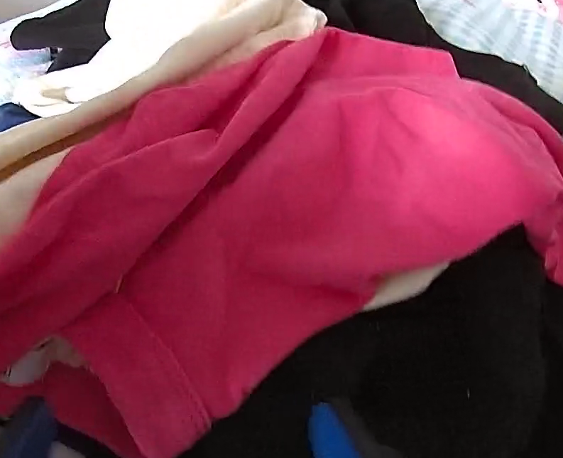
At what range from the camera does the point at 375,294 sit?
0.154 metres

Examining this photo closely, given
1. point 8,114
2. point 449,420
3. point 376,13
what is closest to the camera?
point 449,420

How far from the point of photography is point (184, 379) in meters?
0.122

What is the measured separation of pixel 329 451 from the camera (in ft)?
0.309

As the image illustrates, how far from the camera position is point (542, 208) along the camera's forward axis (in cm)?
15.7

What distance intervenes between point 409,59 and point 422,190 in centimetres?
8.4

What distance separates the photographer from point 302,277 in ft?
0.483

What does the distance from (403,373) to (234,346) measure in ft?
0.186

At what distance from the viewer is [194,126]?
151mm

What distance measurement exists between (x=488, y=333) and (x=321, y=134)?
95 mm

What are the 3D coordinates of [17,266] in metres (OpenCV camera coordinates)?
(-0.070, 0.009, 0.101)

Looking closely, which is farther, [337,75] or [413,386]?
[337,75]

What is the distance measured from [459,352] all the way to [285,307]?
6.4 centimetres

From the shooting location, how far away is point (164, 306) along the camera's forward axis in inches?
5.01

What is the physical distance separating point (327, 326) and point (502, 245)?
90mm

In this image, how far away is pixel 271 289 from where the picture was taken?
14.5cm

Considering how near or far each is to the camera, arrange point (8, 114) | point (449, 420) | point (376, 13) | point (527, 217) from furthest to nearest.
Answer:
point (376, 13), point (8, 114), point (527, 217), point (449, 420)

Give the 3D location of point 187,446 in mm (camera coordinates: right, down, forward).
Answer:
(-27, 66, 119)

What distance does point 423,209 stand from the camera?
0.154 metres

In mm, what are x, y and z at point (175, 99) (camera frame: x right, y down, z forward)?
(-37, -48, 153)

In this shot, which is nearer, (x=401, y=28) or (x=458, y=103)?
(x=458, y=103)

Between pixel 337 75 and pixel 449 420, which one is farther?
pixel 337 75

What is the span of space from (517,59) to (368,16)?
279 mm
